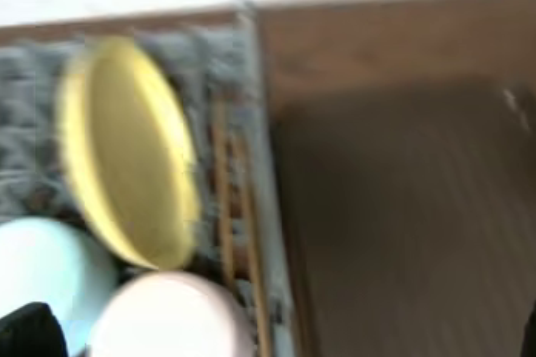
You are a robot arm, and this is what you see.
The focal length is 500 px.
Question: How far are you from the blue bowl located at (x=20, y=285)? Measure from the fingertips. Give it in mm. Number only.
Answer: 321

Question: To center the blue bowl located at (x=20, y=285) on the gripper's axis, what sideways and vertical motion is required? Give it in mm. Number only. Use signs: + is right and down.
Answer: (-187, 165)

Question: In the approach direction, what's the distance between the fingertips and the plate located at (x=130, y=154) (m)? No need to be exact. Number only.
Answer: 0.30

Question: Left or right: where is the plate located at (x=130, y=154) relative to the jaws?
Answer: left

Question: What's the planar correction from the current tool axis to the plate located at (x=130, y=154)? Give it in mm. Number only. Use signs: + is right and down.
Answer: (-128, 108)

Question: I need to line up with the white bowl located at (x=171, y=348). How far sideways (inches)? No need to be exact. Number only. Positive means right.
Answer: -3

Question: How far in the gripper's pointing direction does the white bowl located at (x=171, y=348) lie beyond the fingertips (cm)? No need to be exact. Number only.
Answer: 17

